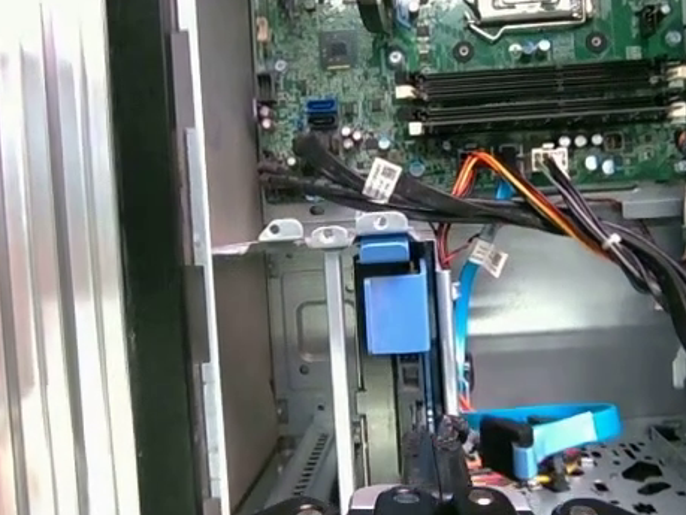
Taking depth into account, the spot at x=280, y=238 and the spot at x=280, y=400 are 7 in apart.
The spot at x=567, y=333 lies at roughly 14 in from the camera.
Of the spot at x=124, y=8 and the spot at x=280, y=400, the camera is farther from the spot at x=280, y=400.
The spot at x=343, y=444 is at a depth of 8 in.
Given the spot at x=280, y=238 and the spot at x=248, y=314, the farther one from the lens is the spot at x=248, y=314.
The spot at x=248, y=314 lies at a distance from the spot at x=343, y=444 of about 5 in.
